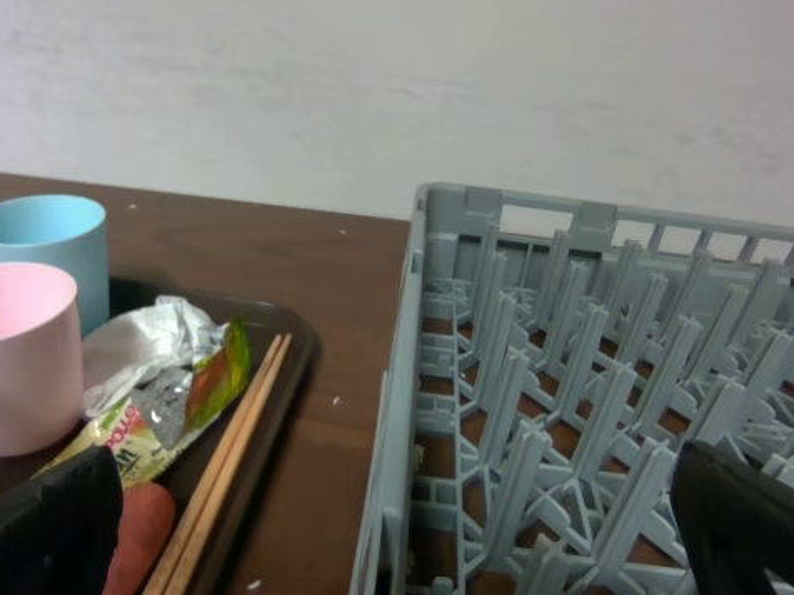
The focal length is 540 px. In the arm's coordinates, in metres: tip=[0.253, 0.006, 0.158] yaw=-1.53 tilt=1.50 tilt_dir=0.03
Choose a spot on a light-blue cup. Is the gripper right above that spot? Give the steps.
Light-blue cup: pixel (45, 229)
Where the gripper would land: below the image
Error right in the image ≈ -0.233 m
Error up in the image ≈ 0.268 m
Image right, in the arm's axes = (cos(yaw), sin(yaw)) = (cos(-1.53), sin(-1.53)) = (0.041, -0.999)
Image up, in the arm's axes = (-sin(yaw), cos(yaw)) = (0.999, 0.041)
Move = error right × image right + error up × image up = -0.233 × (0.041, -0.999) + 0.268 × (0.999, 0.041) = (0.258, 0.244) m
New position = tip + move = (0.253, 0.006) + (0.258, 0.244) = (0.511, 0.250) m
Length of the move = √(0.258² + 0.244²) = 0.355 m
Lined up (within 0.02 m)? 0.355 ≥ 0.02, so no
